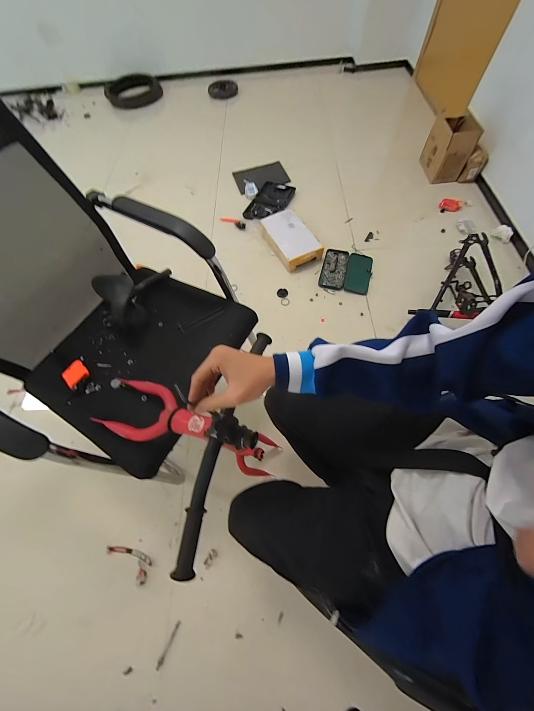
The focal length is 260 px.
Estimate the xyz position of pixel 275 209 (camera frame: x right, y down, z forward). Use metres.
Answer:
(0.051, -0.887, 1.550)

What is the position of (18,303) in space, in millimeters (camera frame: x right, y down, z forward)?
(-591, -125, 609)

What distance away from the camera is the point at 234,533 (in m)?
0.513

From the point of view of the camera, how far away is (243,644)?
738 millimetres

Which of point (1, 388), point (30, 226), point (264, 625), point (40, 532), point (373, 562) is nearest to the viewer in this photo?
point (373, 562)

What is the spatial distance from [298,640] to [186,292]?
1044 millimetres

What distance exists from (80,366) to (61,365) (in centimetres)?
7.1

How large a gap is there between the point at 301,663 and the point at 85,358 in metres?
1.024

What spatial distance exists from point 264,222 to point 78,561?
162.4 cm

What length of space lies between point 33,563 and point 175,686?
56.4 cm

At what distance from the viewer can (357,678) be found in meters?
0.674

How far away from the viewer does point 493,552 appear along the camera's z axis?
0.958 feet

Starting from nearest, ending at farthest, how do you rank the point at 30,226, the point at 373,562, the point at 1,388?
the point at 373,562
the point at 30,226
the point at 1,388

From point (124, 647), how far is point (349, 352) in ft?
3.575

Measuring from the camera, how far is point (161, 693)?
70.5 cm

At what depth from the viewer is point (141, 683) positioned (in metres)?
0.714

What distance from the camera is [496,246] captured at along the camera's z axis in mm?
1326

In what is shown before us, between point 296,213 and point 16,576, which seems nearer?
point 16,576

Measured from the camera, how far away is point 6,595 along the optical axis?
79.4 cm

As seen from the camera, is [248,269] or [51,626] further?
[248,269]

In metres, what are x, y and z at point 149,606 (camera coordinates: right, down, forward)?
(-0.360, 0.770, 0.783)

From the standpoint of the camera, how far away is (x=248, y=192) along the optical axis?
1.596 m
